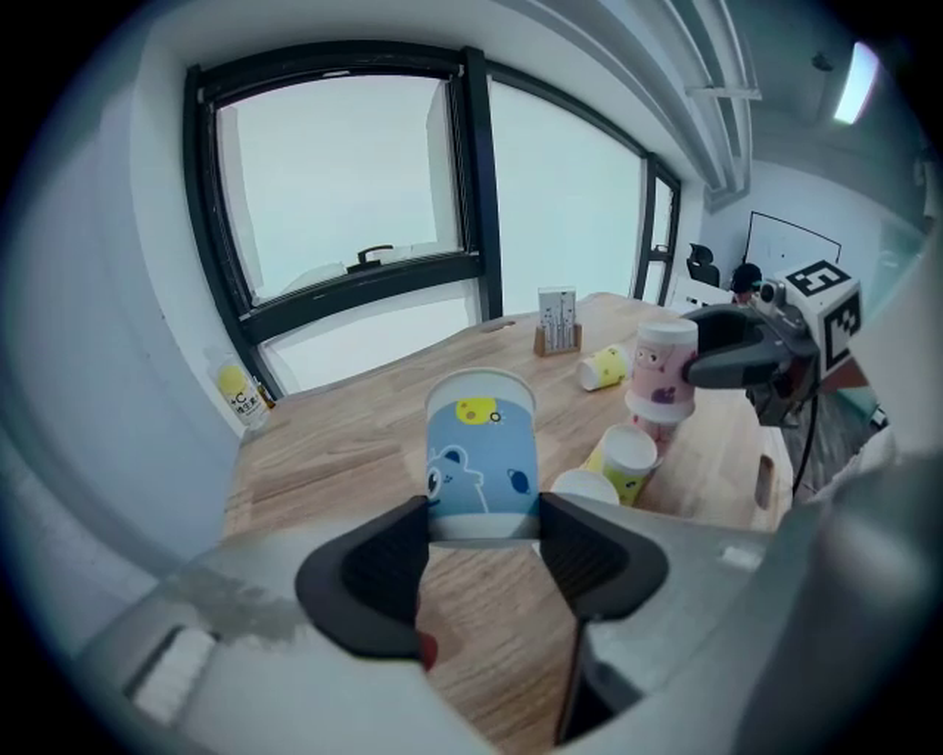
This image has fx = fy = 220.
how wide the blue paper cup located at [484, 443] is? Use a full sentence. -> Edge to edge, the blue paper cup located at [484, 443] spans 2.0 inches.
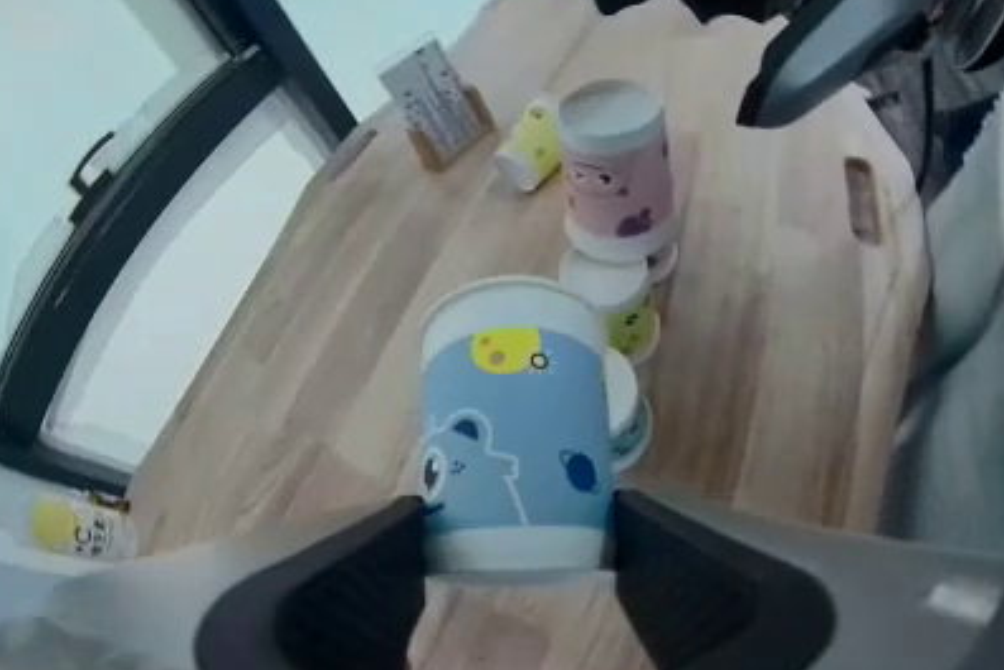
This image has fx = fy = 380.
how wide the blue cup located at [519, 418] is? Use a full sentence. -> Edge to edge, the blue cup located at [519, 418] spans 2.0 inches.
